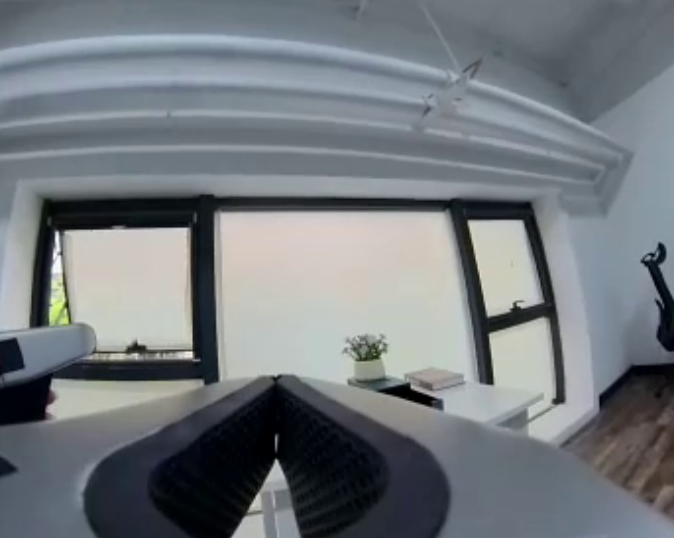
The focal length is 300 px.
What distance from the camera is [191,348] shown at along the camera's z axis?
1.400 meters

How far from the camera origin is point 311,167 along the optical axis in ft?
4.653

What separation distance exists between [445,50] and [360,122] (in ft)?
4.394

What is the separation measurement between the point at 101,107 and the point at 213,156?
0.550 meters

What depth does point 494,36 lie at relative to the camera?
85.20 inches

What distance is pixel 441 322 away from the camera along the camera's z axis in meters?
1.929

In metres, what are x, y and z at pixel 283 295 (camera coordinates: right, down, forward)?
(-0.283, 0.147, 1.592)

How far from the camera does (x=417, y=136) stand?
1.629m

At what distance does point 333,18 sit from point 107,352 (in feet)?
8.271

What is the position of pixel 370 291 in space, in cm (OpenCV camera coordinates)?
(19.9, 13.5, 178.8)

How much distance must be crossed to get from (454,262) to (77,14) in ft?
9.739

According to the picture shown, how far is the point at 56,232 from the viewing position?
1.145 m

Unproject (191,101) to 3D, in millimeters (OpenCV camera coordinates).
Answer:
(-563, -671, 968)

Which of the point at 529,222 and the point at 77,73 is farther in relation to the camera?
the point at 529,222

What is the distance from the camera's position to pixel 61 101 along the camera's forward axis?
2.445ft

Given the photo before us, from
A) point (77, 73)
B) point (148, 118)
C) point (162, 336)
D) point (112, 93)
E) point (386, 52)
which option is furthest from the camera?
point (386, 52)

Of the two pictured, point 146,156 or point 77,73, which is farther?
point 146,156

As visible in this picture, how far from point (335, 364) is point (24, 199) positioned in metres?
1.842

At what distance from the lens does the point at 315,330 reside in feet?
5.309

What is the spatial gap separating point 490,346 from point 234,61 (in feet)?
7.012

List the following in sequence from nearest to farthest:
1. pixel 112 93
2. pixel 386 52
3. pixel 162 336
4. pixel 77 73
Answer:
pixel 77 73 → pixel 112 93 → pixel 162 336 → pixel 386 52

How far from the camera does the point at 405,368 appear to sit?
1775 millimetres
